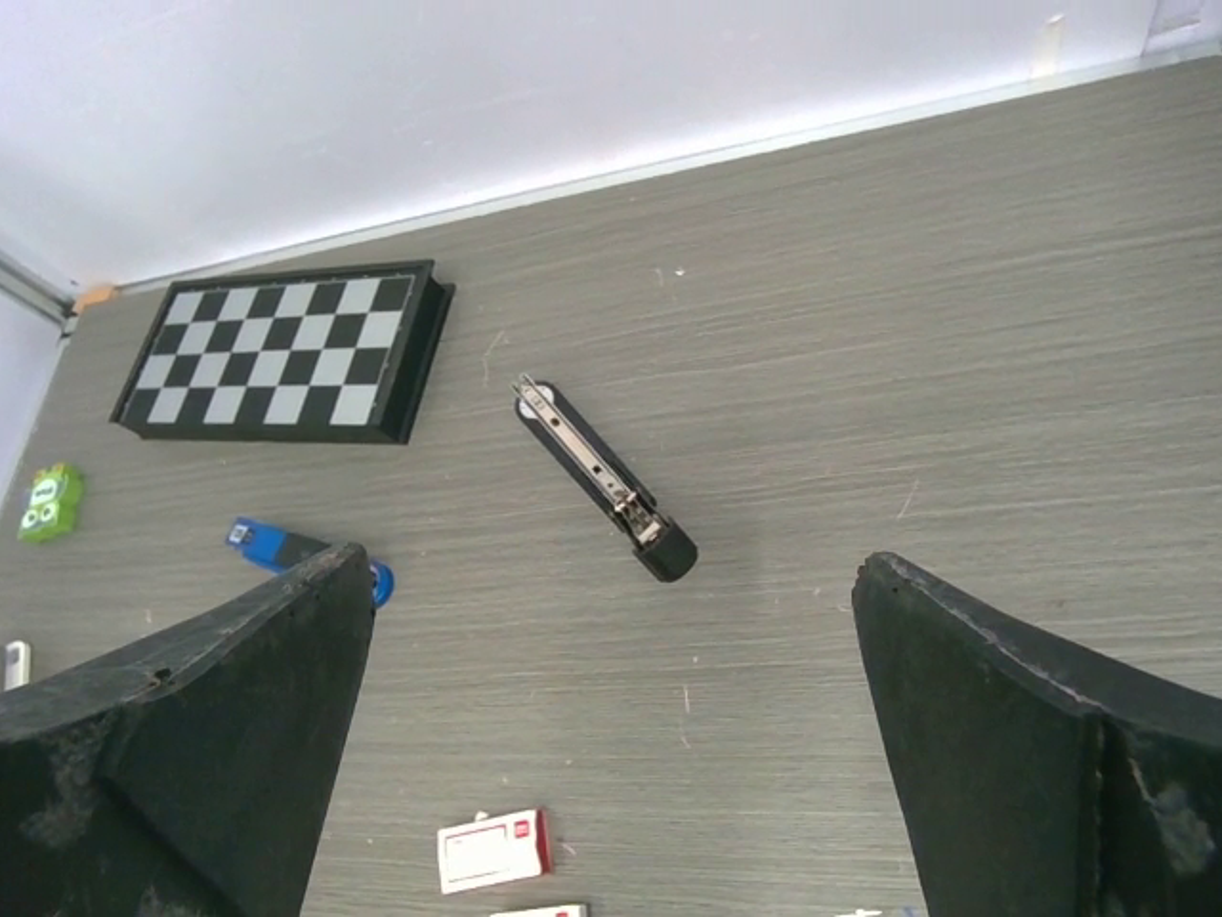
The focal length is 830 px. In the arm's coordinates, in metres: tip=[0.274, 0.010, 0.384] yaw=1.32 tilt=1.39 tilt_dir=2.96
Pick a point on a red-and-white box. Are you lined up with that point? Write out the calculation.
Red-and-white box: at (493, 849)
Where the gripper would land if it went straight down: (839, 803)
Offset right in the picture ≈ -0.206 m
Offset up in the picture ≈ -0.019 m
Picture right, in the arm's axes = (cos(yaw), sin(yaw)) = (cos(1.32), sin(1.32)) = (0.248, 0.969)
Picture up, in the arm's axes = (-sin(yaw), cos(yaw)) = (-0.969, 0.248)
Move = offset right · picture right + offset up · picture up = -0.206 · (0.248, 0.969) + (-0.019) · (-0.969, 0.248) = (-0.033, -0.204) m
Goal = tip + move = (0.274, 0.010) + (-0.033, -0.204) = (0.241, -0.194) m
Distance to move = √((-0.033)² + (-0.204)²) = 0.207 m
Lined up (within 0.02 m)? 0.207 ≥ 0.02, so no
